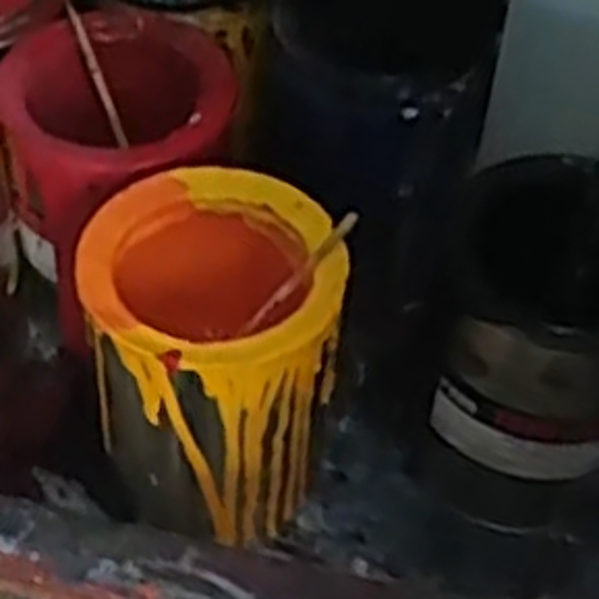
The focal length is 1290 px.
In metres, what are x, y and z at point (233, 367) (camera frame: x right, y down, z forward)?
(-0.026, 0.026, 0.495)

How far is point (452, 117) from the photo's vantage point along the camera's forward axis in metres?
0.597

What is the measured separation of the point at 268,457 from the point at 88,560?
0.107 meters

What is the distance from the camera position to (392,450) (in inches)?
25.00

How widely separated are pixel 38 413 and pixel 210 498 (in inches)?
4.84

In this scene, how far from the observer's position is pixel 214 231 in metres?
0.591

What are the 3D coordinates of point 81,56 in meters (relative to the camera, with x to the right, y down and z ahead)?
(-0.103, -0.114, 0.616)

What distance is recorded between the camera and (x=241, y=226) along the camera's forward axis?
1.926 ft

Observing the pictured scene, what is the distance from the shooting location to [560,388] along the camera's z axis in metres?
0.528

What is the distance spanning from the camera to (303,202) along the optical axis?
0.549 meters

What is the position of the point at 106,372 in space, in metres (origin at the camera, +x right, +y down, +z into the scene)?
(-0.079, 0.030, 0.525)

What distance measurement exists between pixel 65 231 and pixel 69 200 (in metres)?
0.028

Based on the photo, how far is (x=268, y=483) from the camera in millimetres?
572

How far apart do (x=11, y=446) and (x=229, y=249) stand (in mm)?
141

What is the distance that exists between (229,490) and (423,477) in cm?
11.8

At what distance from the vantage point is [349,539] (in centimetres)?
59.8

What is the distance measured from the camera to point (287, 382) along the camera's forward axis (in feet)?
1.700
